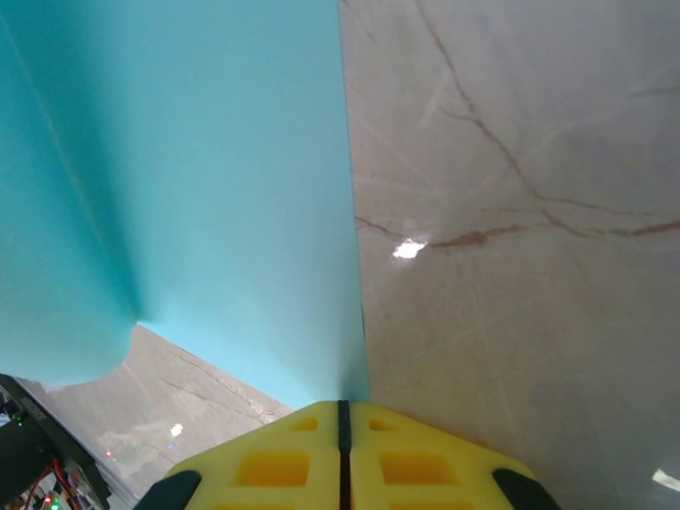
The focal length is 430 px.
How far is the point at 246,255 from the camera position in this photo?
0.297 feet

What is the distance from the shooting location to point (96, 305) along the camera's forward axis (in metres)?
0.129

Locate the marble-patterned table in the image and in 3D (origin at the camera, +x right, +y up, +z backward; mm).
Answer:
(520, 215), at (22, 5, -53)

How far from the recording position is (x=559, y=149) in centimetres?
4.7

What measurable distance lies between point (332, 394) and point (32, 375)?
10.1cm

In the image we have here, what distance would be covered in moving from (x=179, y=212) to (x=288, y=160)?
40 millimetres

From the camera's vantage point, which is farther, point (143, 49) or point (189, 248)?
point (189, 248)

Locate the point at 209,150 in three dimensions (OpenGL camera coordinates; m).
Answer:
(-0.025, 0.020, -0.082)

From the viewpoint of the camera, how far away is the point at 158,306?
0.130m

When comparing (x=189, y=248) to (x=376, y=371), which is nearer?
(x=376, y=371)

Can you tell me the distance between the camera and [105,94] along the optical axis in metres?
0.095

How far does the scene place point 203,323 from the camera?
0.117 m

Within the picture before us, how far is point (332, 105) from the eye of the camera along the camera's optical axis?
0.062m

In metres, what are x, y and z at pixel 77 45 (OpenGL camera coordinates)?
(-0.057, 0.045, -0.093)

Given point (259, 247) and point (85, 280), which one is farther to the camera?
point (85, 280)

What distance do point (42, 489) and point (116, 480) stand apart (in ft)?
0.565

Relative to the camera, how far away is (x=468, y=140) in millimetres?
53
